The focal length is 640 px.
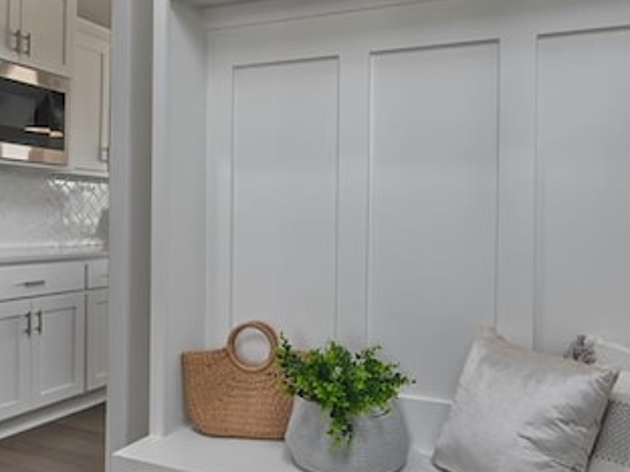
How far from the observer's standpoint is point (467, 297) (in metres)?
1.72

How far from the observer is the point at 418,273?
177cm

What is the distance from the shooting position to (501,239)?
5.47 feet

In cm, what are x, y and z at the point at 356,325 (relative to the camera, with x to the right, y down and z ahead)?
(11, 25, 183)

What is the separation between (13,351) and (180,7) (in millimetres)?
2096

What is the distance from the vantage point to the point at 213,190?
1984 millimetres

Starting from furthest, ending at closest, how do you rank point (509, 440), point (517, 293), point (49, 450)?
1. point (49, 450)
2. point (517, 293)
3. point (509, 440)

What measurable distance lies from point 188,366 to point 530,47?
4.18 feet

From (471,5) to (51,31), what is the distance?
2714 mm

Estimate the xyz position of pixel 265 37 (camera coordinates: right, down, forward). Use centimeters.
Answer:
(-15, -60, 192)

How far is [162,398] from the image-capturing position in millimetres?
1818

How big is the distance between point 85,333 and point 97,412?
1.52ft

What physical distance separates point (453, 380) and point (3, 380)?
2327mm

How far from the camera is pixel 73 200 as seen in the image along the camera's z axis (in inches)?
159

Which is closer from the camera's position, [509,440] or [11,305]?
[509,440]

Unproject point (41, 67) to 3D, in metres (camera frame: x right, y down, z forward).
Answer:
(-1.54, -0.95, 3.46)

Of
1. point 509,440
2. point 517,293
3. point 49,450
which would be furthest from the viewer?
point 49,450

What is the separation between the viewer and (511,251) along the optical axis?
65.3 inches

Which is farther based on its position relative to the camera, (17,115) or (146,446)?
(17,115)

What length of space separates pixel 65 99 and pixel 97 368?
1.60 meters

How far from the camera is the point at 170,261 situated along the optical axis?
1826 millimetres

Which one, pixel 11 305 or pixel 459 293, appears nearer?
pixel 459 293

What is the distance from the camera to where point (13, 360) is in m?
3.12
